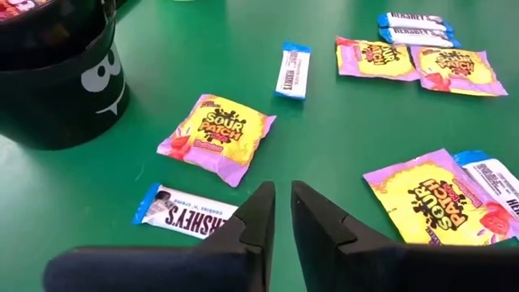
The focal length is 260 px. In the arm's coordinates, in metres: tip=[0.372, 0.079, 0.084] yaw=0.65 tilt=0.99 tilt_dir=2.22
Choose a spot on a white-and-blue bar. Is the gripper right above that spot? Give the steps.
White-and-blue bar: at (186, 215)
Spot straight below the gripper: (276, 253)
Gap right in the image: about -0.064 m
Gap up in the image: about 0.023 m
Image right, in the arm's axes = (cos(yaw), sin(yaw)) = (cos(0.65), sin(0.65)) = (0.796, 0.605)
Image up, in the arm's axes = (-sin(yaw), cos(yaw)) = (-0.605, 0.796)
Move = gap right * image right + gap up * image up = -0.064 * (0.796, 0.605) + 0.023 * (-0.605, 0.796) = (-0.065, -0.020) m
New position = tip + move = (0.372, 0.079) + (-0.065, -0.020) = (0.307, 0.059) m
Length of the move = sqrt((-0.065)^2 + (-0.020)^2) = 0.068 m
Lined up (within 0.02 m)? 0.068 >= 0.02, so no
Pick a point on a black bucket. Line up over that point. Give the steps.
Black bucket: at (56, 89)
Spot straight below the gripper: (276, 253)
Gap right in the image: about -0.150 m
Gap up in the image: about 0.088 m
Image right, in the arm's axes = (cos(yaw), sin(yaw)) = (cos(0.65), sin(0.65)) = (0.796, 0.605)
Image up, in the arm's axes = (-sin(yaw), cos(yaw)) = (-0.605, 0.796)
Move = gap right * image right + gap up * image up = -0.150 * (0.796, 0.605) + 0.088 * (-0.605, 0.796) = (-0.173, -0.021) m
New position = tip + move = (0.372, 0.079) + (-0.173, -0.021) = (0.199, 0.058) m
Length of the move = sqrt((-0.173)^2 + (-0.021)^2) = 0.174 m
Lined up before moving (within 0.02 m)? 0.174 >= 0.02, so no
